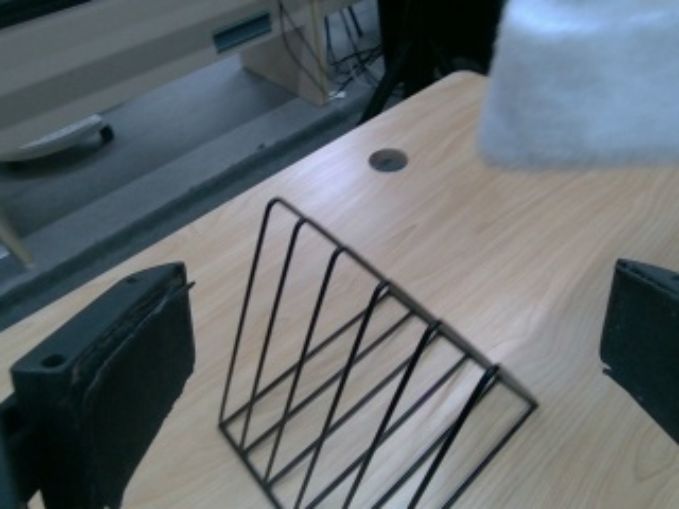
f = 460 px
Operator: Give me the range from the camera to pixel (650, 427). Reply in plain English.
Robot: In camera coordinates, pixel (650, 427) has a depth of 331 mm.
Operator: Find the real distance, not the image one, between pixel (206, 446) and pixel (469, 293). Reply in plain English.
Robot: The real-world distance between pixel (206, 446) and pixel (469, 293) is approximately 259 mm.
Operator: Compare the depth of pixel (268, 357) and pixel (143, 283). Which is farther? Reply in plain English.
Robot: Between pixel (268, 357) and pixel (143, 283), the object deeper in the scene is pixel (268, 357).
